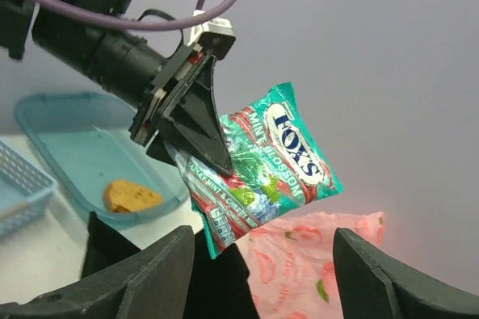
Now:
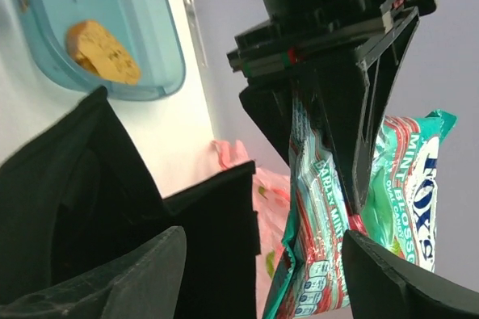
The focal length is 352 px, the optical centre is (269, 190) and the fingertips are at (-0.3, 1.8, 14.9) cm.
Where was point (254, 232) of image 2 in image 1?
[240, 262]
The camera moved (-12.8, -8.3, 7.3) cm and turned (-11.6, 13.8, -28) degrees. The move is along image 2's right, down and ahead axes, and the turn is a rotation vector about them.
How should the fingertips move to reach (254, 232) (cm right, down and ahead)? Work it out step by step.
Same point in image 1: (240, 262)
Lens distortion: small
Corrected for the turn = (240, 262) rotated by (11.6, -13.8, 28) degrees = (141, 150)
Shift in x = 141 - 254 = -113 px
Pixels from centre = 141 - 269 = -128 px
Depth = (focal length · move right - pixels from centre · move ahead) / shift = (352 · (-12.8) - (-128) · 7.3) / (-113) = (-4505.6 - (-934.4)) / (-113) = -3571.2 / (-113) = 31.6 cm
Right of the camera = (x - centre x) · depth / focal length = (254 - 269) · 31.6 / 352 = -1.3 cm
Down from the camera = (y - centre y) · depth / focal length = (232 - 190) · 31.6 / 352 = 3.8 cm
From the fingertips = (right, down, depth) - fingertips = (-1.3, 3.8, 31.6) - (-0.3, 1.8, 14.9) = (-1.0, 2.0, 16.7) cm
Is that point where the fingertips would close? no
